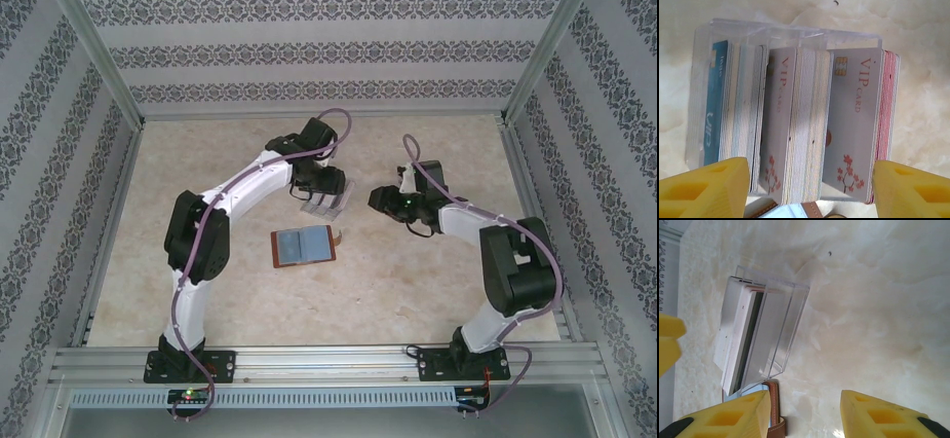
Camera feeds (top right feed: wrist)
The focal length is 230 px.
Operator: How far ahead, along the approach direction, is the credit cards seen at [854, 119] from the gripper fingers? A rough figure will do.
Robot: 4 centimetres
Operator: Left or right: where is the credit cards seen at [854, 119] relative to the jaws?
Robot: right
